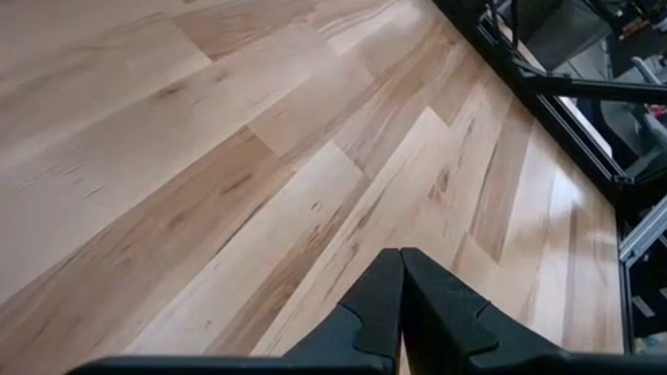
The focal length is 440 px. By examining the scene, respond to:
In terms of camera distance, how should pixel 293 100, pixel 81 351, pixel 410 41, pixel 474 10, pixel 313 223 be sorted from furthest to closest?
1. pixel 474 10
2. pixel 410 41
3. pixel 293 100
4. pixel 313 223
5. pixel 81 351

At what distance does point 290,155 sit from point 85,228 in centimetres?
12.8

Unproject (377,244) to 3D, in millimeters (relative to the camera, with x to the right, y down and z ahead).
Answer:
(30, 39, 295)

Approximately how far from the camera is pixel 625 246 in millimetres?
531

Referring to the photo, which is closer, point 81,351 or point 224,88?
point 81,351

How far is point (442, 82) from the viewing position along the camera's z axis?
0.469 metres

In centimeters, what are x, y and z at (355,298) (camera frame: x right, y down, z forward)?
(0.4, 1.9, 7.6)

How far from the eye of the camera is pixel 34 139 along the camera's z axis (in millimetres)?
205

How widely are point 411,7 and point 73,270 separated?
45.7cm

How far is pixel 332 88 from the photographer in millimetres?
350

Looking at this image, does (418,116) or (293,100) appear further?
(418,116)

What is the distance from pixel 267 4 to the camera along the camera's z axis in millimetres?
355

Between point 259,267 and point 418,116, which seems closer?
point 259,267

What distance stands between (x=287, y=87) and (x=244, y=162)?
8.2 centimetres

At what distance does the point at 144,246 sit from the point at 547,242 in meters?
0.382

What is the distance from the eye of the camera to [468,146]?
1.421 feet

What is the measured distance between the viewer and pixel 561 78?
1.815 ft

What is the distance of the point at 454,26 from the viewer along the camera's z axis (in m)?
0.568

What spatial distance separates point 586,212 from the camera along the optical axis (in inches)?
20.82

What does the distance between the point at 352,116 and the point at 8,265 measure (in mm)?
238

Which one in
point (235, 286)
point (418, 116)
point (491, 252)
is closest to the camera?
point (235, 286)

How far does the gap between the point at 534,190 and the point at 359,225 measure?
273 mm

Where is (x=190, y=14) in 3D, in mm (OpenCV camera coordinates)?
(-95, -116, 299)
